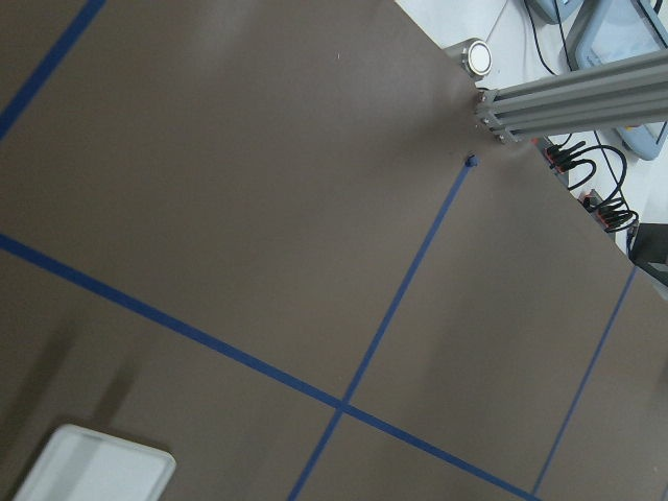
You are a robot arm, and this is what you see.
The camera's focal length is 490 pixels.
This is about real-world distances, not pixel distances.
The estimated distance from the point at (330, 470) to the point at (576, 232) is 18.8 inches.
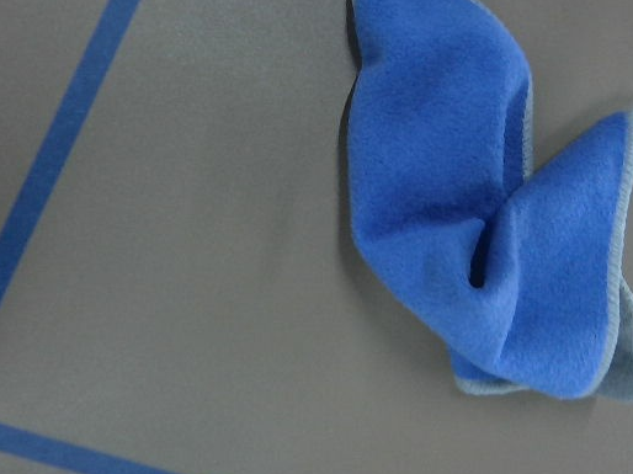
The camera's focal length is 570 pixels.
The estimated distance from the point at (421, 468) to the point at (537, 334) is 3.2 inches.
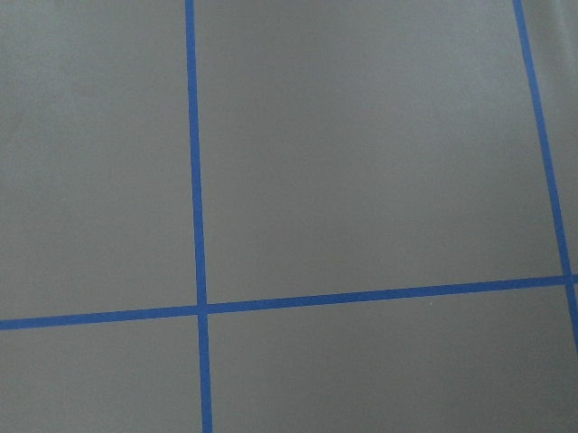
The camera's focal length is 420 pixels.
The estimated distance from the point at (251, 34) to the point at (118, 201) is 9.8 inches.
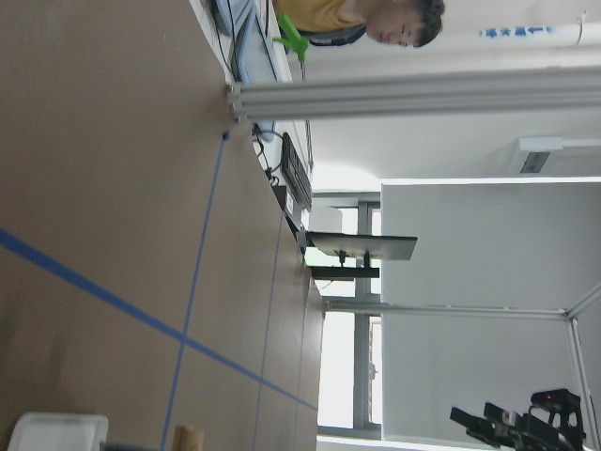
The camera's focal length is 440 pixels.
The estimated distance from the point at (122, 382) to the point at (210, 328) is 8.9 inches.
